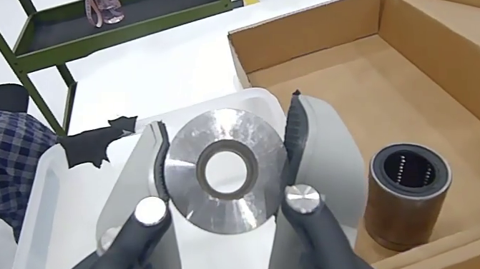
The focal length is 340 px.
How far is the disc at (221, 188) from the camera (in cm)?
11.3
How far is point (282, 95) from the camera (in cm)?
41.3
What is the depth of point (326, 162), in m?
0.10
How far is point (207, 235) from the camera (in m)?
0.31
